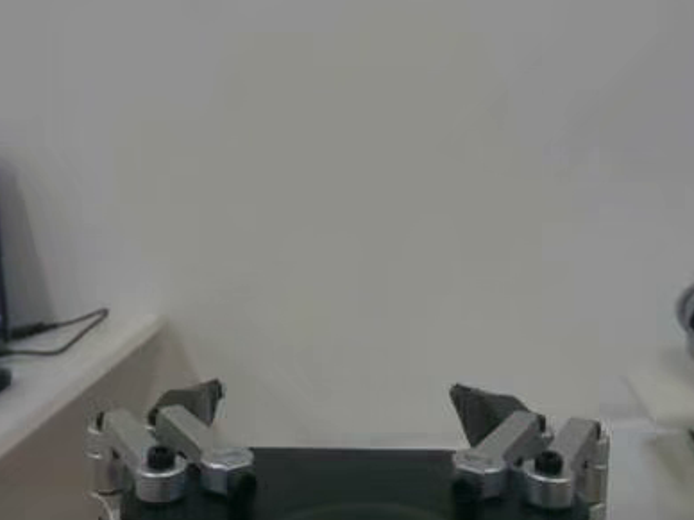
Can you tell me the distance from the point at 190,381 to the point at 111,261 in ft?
0.614

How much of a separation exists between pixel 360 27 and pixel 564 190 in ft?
0.972

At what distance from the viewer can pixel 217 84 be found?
70.6 centimetres

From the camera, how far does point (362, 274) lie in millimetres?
716

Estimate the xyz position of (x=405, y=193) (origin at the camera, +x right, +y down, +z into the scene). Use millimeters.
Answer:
(67, -78, 697)

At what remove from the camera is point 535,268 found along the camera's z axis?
69.2 cm

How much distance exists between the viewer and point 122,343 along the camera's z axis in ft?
2.094

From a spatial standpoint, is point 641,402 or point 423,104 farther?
point 423,104

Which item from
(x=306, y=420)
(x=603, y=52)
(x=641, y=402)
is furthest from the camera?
(x=306, y=420)

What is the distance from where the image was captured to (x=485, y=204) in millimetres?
688

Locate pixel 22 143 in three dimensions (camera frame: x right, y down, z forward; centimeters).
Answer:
(-42.7, -15.3, 74.7)

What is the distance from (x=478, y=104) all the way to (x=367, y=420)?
0.401m

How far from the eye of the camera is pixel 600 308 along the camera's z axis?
689mm

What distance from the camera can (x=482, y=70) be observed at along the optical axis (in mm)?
669

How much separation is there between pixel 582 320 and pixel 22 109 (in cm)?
74.3

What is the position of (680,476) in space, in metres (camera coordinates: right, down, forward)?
(0.200, 0.130, 0.364)

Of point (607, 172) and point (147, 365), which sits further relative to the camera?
point (147, 365)

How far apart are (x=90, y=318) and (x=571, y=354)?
597 mm

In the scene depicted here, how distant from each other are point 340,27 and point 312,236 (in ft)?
0.806

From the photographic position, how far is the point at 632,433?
0.653m

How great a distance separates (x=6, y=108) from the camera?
74.3cm

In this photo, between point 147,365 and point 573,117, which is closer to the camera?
point 573,117

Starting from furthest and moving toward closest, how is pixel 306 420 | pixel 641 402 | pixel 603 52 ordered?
1. pixel 306 420
2. pixel 603 52
3. pixel 641 402
